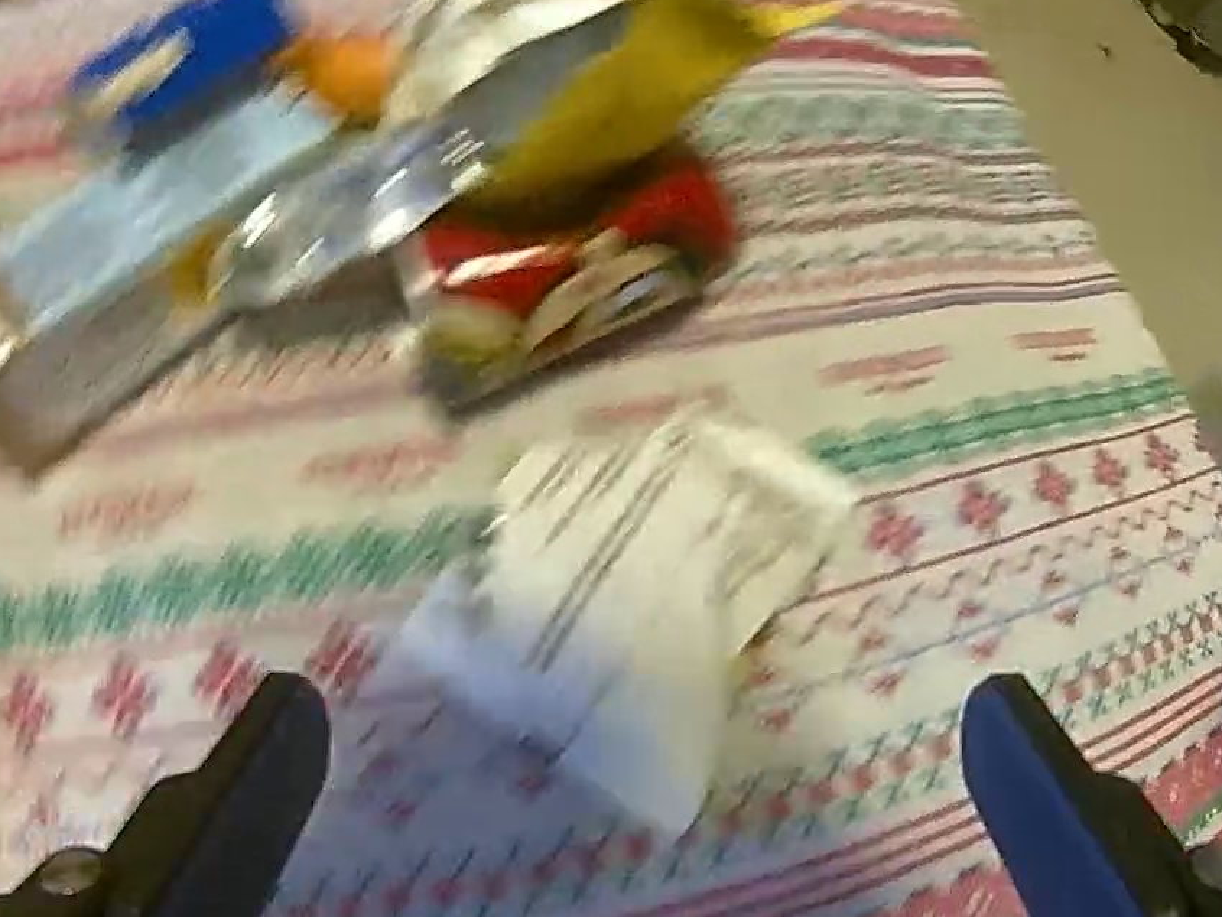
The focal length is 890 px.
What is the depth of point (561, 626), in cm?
18.4
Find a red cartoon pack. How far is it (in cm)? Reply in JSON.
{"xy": [566, 266], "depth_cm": 18.8}
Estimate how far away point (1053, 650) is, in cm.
21.7
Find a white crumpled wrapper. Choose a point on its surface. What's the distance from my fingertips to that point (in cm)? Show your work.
Where the fingertips would meet: pixel (640, 682), depth ≈ 13.1 cm
White crumpled wrapper: pixel (639, 584), depth ≈ 18.9 cm
Forward = object depth - fingertip depth = 18.9 - 13.1 = 5.8 cm
Right of the fingertips ≈ 0.0 cm
Down from the fingertips ≈ -0.6 cm
Distance = sqrt(forward^2 + right^2 + down^2) = sqrt(5.8^2 + 0.0^2 + (-0.6)^2) = 5.8 cm
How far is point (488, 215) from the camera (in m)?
0.19
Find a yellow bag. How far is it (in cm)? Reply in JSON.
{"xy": [639, 93], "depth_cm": 16.0}
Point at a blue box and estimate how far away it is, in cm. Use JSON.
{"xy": [176, 57], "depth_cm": 17.1}
